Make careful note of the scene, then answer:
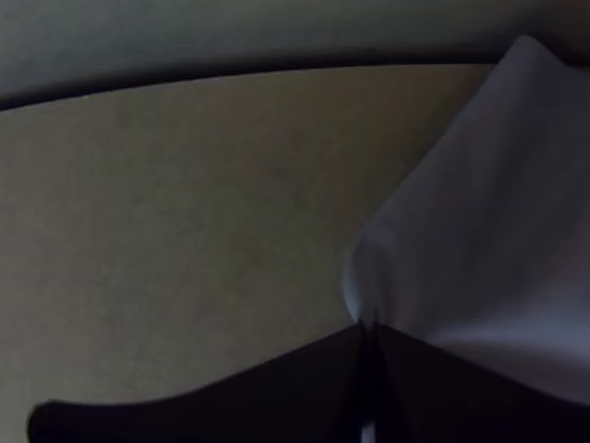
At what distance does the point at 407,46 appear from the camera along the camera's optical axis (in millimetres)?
179

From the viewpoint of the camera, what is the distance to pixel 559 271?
11.9 cm

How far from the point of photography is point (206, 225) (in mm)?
151

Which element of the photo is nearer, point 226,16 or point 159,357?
point 159,357

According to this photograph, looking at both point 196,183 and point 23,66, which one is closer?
point 196,183

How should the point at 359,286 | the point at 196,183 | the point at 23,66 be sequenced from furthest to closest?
1. the point at 23,66
2. the point at 196,183
3. the point at 359,286

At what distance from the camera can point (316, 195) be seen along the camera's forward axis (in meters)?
0.149

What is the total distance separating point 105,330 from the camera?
0.480 ft

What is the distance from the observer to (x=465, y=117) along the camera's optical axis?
0.140 m

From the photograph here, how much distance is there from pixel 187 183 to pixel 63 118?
0.211 ft

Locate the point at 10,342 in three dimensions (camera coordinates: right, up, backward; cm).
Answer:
(-10.3, -4.3, -15.0)

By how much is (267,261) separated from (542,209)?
8.2cm

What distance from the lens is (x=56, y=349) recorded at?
0.147 metres

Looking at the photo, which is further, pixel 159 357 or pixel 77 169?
pixel 77 169

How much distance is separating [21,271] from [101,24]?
0.095 meters

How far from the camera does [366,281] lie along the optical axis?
0.425ft

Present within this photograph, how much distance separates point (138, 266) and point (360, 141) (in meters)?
0.081

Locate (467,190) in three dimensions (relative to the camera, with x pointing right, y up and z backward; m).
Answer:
(0.049, 0.009, -0.135)

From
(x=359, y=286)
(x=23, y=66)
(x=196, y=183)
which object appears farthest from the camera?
(x=23, y=66)

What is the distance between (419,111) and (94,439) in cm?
13.8

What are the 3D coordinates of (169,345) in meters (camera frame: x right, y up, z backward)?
(-0.039, -0.037, -0.142)

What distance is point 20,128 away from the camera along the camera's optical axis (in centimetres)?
17.5
